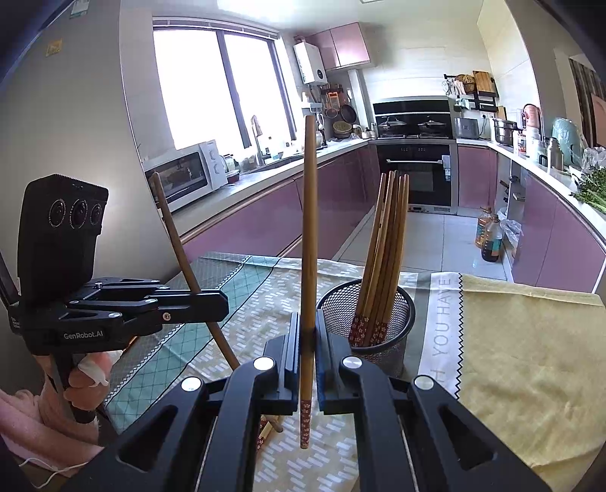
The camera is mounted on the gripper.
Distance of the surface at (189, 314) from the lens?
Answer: approx. 0.4 ft
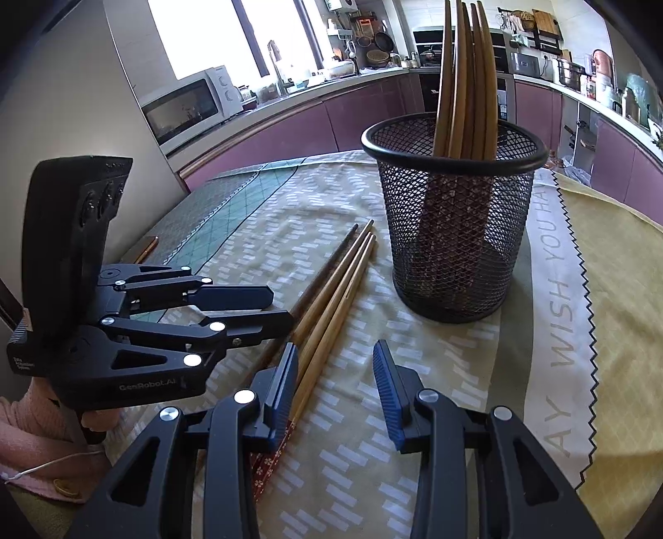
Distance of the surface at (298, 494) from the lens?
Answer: approx. 0.3 ft
